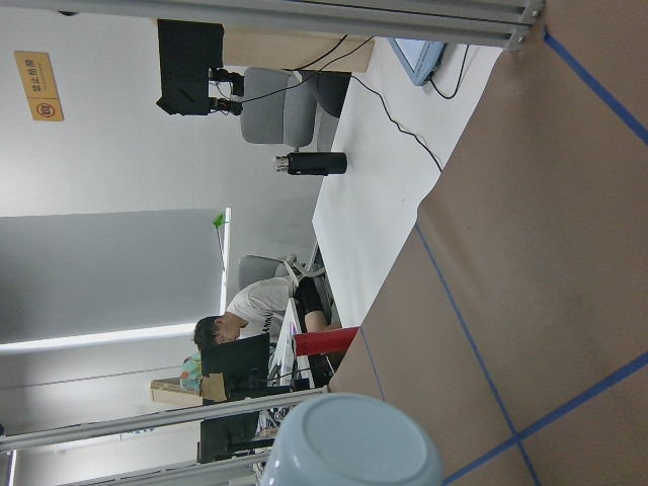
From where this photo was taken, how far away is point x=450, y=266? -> 30.7 in.
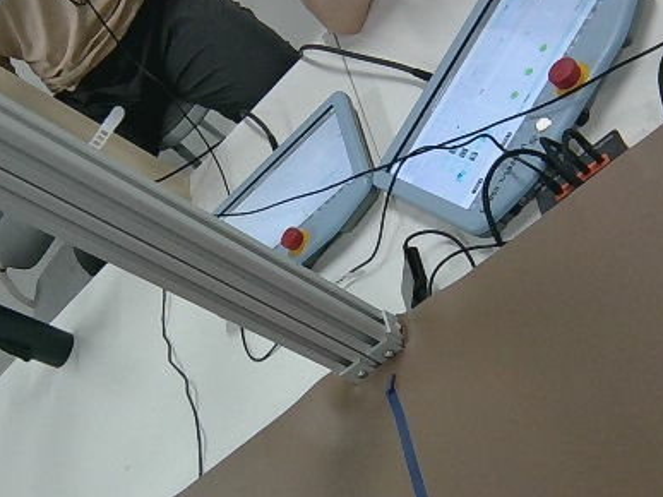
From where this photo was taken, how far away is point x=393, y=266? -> 35.5 in.
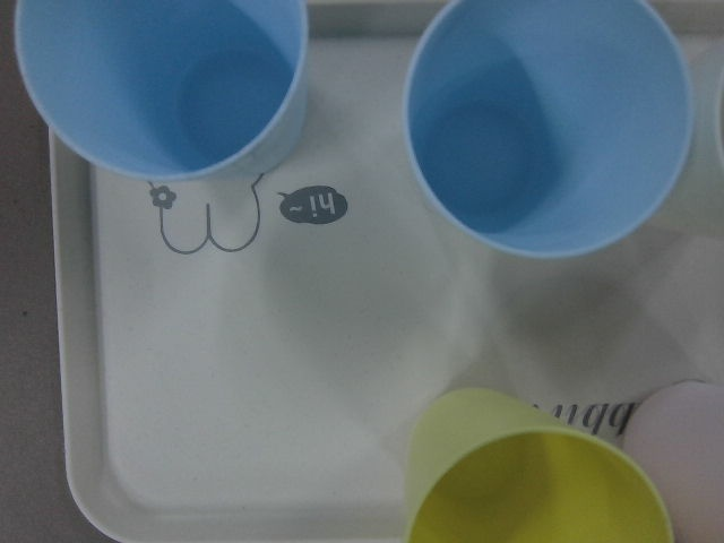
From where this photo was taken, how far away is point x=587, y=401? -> 8.9 in.
